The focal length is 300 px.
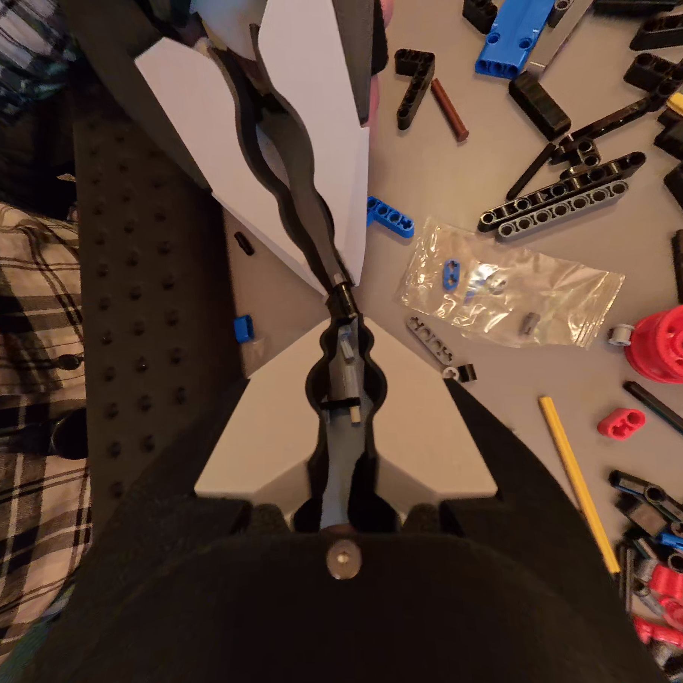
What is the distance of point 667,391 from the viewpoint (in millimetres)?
124

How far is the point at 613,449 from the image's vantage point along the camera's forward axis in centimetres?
12.6

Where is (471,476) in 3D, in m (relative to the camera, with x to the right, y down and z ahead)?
(0.029, 0.030, 0.065)

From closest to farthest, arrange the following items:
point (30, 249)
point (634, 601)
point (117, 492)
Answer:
point (634, 601) < point (117, 492) < point (30, 249)

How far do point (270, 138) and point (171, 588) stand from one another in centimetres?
22.3

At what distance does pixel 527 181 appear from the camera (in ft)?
0.49

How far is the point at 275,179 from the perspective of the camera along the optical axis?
0.418ft

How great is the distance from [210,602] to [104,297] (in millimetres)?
199

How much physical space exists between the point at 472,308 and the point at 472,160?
3.14 inches

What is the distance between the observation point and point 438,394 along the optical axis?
87 millimetres

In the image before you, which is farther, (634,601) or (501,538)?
(634,601)

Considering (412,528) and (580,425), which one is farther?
(580,425)

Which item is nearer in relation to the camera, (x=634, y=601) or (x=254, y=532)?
(x=254, y=532)

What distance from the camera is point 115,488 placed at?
166mm

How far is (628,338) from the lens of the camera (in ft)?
0.41

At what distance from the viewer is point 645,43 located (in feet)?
0.47

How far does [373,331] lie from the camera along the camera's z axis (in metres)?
0.12

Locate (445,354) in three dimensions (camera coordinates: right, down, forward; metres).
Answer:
(0.052, 0.007, 0.148)

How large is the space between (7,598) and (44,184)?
44.5 centimetres

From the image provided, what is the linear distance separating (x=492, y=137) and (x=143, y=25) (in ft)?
0.50

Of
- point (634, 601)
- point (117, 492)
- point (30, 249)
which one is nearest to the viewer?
point (634, 601)

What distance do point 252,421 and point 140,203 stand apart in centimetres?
18.0

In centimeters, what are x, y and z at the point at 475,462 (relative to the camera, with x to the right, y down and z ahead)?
(3.1, 2.8, 6.8)
